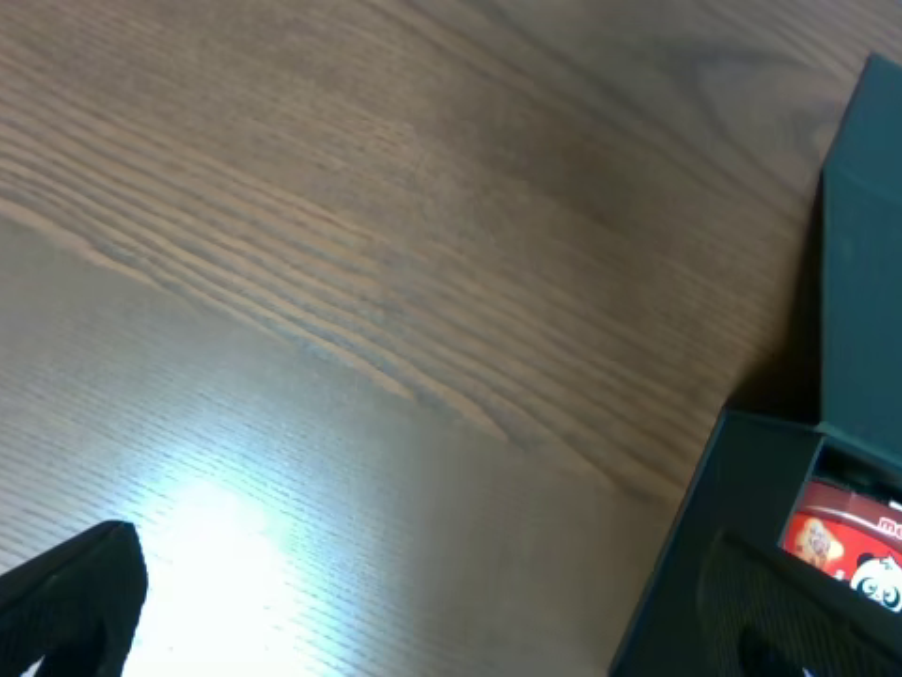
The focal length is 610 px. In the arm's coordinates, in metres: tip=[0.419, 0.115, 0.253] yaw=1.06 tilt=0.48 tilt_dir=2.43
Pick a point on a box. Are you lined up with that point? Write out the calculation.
Box: at (899, 439)
Spot straight below the gripper: (369, 401)
Gap right in the picture ≈ 0.261 m
Gap up in the picture ≈ -0.012 m
Picture right, in the arm's axes = (cos(yaw), sin(yaw)) = (cos(1.06), sin(1.06)) = (0.489, 0.872)
Picture up, in the arm's axes = (-sin(yaw), cos(yaw)) = (-0.872, 0.489)
Move = gap right * picture right + gap up * picture up = 0.261 * (0.489, 0.872) + (-0.012) * (-0.872, 0.489) = (0.138, 0.222) m
Goal = tip + move = (0.419, 0.115) + (0.138, 0.222) = (0.557, 0.337) m
Length of the move = sqrt(0.138^2 + 0.222^2) = 0.261 m
Lined up (within 0.02 m)? 0.261 >= 0.02, so no
